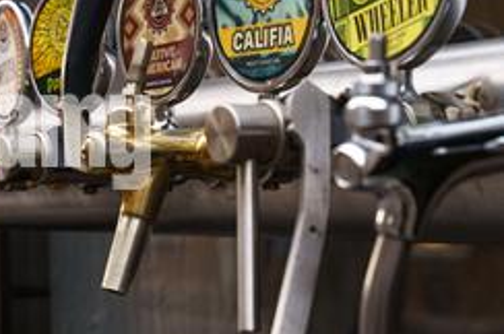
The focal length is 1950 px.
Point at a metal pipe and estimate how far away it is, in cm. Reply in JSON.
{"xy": [246, 246], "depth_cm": 97.0}
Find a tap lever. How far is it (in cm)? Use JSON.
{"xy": [306, 223], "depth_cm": 93.1}
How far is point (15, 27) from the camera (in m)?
1.330
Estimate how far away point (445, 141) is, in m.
0.877
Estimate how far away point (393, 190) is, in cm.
88.3
